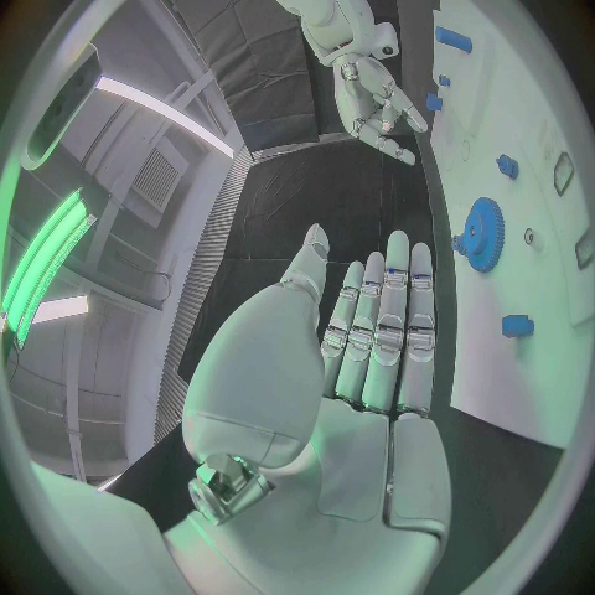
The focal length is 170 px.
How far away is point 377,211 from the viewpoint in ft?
2.346

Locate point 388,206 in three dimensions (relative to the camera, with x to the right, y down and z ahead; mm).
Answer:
(416, -352, 692)

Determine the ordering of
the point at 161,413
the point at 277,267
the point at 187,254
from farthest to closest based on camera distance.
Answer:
1. the point at 187,254
2. the point at 161,413
3. the point at 277,267

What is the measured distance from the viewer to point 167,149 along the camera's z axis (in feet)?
4.550

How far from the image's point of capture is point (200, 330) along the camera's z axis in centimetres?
100.3

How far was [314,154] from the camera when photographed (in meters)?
1.018

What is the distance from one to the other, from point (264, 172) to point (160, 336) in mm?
1589

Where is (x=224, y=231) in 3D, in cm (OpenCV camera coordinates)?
(-63.3, -45.9, 129.3)

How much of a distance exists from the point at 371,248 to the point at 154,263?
2179 mm

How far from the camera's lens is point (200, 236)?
4.909ft

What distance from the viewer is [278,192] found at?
41.56 inches

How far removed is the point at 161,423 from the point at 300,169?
205.5 centimetres

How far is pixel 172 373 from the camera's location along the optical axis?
115.0 centimetres

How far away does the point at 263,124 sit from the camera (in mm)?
988

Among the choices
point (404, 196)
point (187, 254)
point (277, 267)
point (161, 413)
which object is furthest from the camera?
point (187, 254)

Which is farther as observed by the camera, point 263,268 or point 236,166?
point 236,166

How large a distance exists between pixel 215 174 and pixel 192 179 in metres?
0.349

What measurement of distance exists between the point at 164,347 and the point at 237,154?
190.4 centimetres

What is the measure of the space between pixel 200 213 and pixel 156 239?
640 mm

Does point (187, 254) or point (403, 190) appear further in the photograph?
point (187, 254)

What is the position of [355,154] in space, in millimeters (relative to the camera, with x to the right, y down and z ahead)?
(337, -718, 870)

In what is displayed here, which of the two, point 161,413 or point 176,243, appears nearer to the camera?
point 161,413

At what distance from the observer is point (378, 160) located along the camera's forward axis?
0.784m
